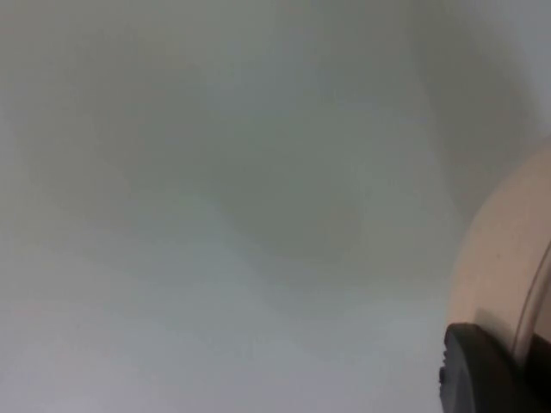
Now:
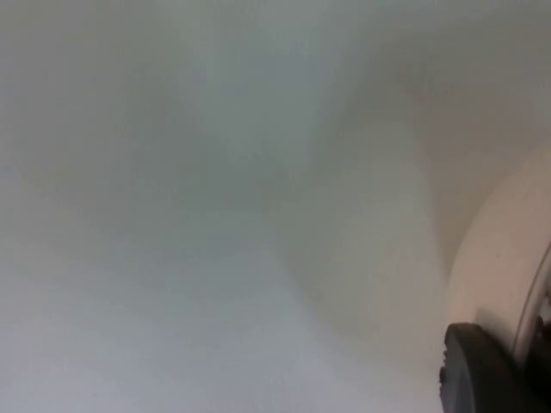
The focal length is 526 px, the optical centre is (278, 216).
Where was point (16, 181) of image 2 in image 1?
[20, 162]
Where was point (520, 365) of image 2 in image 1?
on the gripper
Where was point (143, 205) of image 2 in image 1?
[112, 179]
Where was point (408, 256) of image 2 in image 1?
[313, 216]
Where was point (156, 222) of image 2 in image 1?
[122, 191]
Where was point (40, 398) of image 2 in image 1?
[37, 326]
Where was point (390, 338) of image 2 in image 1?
[303, 280]
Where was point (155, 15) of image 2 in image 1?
[119, 42]
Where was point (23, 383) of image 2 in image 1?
[25, 314]
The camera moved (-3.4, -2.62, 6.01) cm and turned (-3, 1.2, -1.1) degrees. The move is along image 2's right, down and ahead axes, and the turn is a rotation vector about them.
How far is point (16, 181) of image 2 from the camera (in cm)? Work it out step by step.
In image 1: (20, 162)
Lens distortion: small
Without the rotation = (20, 162) rotated by (3, -1.2, 1.1) degrees = (6, 128)
Disparity in y = 128 - 181 = -53 px
Pixels from centre = 128 - 216 = -88 px
Depth = (focal length * move down - pixels from centre * move ahead) / disparity = (526 * (-2.62) - (-88) * 6.01) / (-53) = (-1378.12 - (-528.88)) / (-53) = -849.24 / (-53) = 16.0 cm
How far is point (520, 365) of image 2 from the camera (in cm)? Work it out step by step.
In image 1: it moves with the camera, so can't triangulate
Depth ~ 12.0 cm
